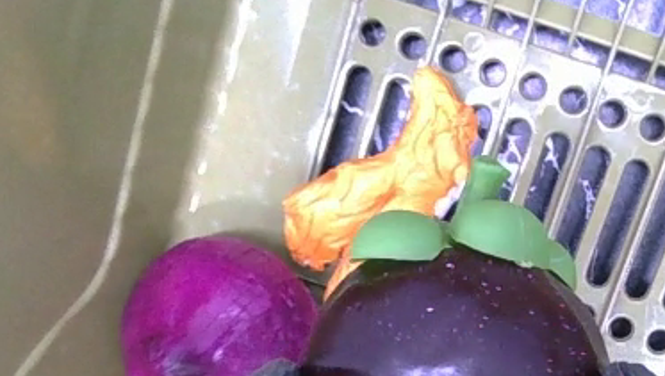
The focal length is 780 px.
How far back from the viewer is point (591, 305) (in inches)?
11.56

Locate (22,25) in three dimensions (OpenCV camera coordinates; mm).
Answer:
(-78, -41, 228)

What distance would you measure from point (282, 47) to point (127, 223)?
0.089 m

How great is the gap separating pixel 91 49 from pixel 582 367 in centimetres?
18.4

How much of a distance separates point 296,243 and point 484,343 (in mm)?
178

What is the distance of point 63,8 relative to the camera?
0.789 ft

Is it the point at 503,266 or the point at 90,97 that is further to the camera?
the point at 90,97

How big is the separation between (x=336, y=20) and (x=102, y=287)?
0.131 m

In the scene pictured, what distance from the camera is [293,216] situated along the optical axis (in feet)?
0.977

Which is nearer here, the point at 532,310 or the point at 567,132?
the point at 532,310

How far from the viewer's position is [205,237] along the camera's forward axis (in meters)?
0.303

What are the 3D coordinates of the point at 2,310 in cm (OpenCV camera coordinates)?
(-9.6, 3.8, 25.0)

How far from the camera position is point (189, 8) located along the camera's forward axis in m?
0.296

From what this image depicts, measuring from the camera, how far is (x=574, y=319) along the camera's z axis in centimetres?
13.8

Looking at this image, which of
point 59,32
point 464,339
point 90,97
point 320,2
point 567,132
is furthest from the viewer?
point 320,2

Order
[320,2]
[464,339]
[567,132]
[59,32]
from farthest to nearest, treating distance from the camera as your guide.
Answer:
[320,2], [567,132], [59,32], [464,339]

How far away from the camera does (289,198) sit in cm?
29.8

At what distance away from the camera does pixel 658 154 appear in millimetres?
284

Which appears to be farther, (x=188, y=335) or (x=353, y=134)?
(x=353, y=134)

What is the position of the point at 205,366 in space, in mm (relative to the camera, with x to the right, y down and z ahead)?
(-41, 60, 269)

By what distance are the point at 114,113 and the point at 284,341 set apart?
0.306 ft

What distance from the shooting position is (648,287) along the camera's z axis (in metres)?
0.289

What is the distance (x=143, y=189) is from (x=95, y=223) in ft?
0.082
